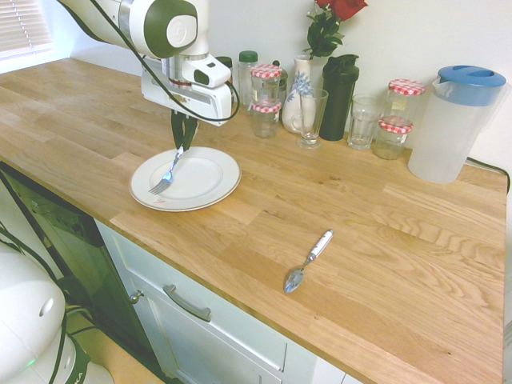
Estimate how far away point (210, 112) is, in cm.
61.4
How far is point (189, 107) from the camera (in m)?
0.631
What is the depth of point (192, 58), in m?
0.559
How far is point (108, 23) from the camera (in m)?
0.467
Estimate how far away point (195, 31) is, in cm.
50.7
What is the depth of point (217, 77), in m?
0.566
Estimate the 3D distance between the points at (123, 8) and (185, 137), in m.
0.280
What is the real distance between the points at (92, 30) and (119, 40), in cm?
5.2
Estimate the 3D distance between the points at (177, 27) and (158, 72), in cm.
16.8
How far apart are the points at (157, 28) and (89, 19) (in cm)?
11.8
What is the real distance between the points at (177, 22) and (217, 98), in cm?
14.9
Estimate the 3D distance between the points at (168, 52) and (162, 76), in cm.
14.9
